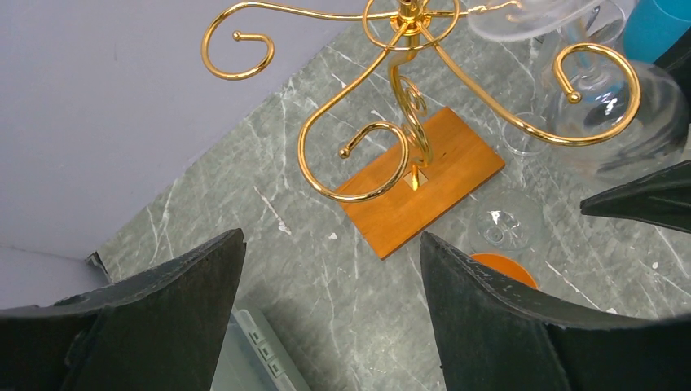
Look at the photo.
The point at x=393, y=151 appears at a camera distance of 20 in.
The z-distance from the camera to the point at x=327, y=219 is 21 in.
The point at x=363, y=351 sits 18 in from the camera.
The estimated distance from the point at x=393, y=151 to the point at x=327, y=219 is 5 in.
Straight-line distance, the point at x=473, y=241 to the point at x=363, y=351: 8 in.
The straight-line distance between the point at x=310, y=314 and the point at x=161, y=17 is 17 in.
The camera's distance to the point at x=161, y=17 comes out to 17 in.
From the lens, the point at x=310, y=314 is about 19 in away.
